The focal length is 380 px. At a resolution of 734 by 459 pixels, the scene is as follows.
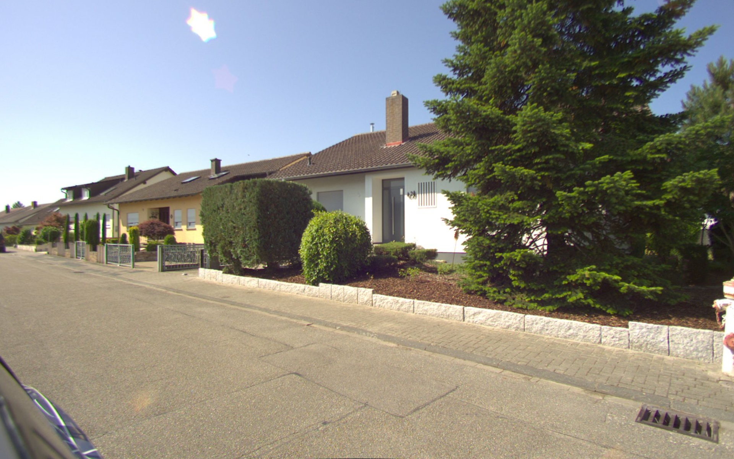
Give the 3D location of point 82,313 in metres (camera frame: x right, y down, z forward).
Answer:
(-5.35, 1.59, 7.32)

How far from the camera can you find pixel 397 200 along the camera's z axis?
47.1ft

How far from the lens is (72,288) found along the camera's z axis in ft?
35.3

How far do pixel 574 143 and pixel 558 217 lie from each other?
1110 mm

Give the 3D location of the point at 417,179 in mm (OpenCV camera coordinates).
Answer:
(1945, -1642, 13132)

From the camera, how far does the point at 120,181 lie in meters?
44.7

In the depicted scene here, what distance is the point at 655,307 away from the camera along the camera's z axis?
5.92 m

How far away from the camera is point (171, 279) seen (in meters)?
12.8

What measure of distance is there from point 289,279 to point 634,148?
25.9 feet

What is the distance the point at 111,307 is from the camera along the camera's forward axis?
7.90m

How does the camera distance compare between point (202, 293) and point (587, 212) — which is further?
point (202, 293)

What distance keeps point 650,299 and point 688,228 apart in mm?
1327

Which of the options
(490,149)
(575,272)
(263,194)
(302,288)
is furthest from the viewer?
(263,194)

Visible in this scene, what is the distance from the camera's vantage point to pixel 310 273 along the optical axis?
9.53 meters

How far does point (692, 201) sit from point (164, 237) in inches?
1022

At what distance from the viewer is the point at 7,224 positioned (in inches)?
2672

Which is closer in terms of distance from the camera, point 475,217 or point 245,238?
point 475,217

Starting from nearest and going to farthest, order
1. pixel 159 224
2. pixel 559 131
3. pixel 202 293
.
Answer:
pixel 559 131 → pixel 202 293 → pixel 159 224

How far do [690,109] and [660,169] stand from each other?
2311 millimetres

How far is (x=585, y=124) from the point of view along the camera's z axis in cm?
664

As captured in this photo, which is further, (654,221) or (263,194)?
(263,194)

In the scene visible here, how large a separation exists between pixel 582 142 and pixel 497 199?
1537mm

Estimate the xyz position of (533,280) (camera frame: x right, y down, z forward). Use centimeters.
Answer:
(296, 88, 656)
